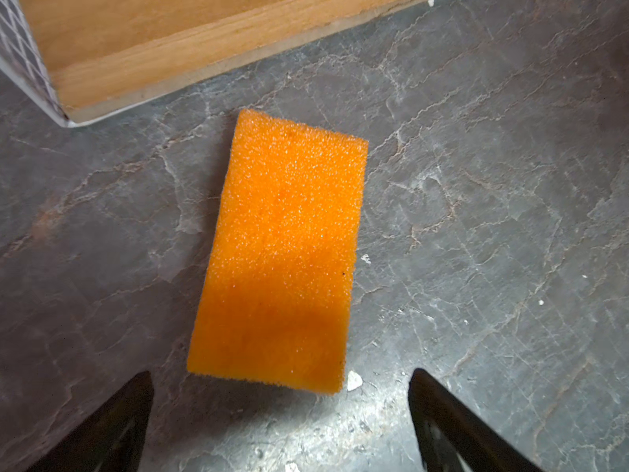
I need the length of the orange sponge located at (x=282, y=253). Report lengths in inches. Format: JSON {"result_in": 4.5}
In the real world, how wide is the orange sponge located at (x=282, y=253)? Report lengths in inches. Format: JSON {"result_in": 2.6}
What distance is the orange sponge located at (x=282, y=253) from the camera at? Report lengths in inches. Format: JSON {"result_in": 4.8}
